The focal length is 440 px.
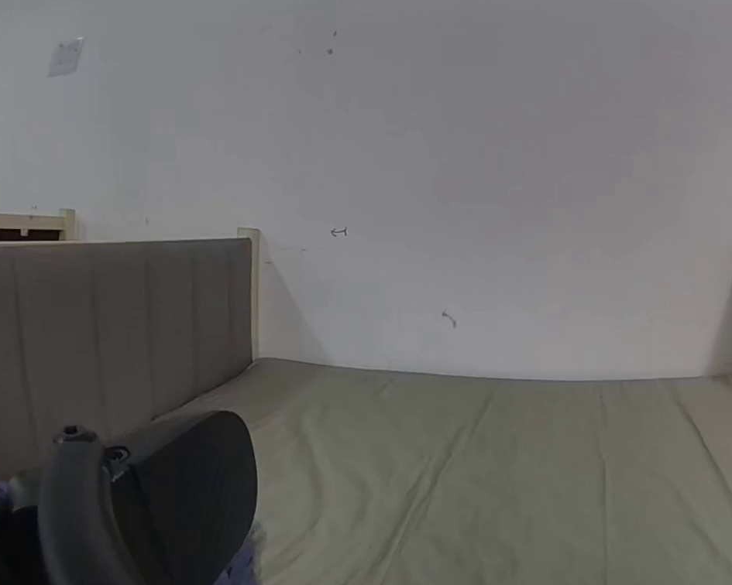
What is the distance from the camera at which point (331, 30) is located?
1.22 meters

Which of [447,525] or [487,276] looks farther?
[487,276]

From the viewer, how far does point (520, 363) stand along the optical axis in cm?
121.2

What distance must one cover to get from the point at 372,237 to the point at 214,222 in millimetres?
536

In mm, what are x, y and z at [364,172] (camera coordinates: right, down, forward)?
(-12, -342, 1245)

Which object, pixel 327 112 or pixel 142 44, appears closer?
pixel 327 112

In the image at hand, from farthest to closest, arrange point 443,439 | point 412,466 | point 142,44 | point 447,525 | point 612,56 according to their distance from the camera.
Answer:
point 142,44
point 612,56
point 443,439
point 412,466
point 447,525

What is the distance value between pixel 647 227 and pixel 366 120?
88.3cm

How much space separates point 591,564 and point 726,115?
50.92 inches

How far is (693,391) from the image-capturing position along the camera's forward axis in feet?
3.15

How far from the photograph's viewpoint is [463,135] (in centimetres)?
115.8

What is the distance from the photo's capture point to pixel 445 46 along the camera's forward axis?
3.715 feet

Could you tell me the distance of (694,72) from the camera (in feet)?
3.08

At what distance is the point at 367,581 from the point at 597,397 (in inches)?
31.77

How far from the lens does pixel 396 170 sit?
4.007 feet

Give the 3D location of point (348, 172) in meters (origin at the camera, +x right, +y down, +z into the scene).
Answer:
(-0.057, -0.344, 1.257)

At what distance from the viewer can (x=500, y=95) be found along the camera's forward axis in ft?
3.65

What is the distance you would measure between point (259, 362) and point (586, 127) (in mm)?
1186

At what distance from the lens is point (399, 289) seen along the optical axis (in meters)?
1.27

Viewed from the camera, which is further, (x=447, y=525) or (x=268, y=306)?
(x=268, y=306)

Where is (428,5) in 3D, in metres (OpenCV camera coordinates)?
(0.145, -0.858, 1.126)

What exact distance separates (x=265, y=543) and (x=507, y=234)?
3.167 ft

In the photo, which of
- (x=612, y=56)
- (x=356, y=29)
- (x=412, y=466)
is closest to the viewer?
(x=412, y=466)
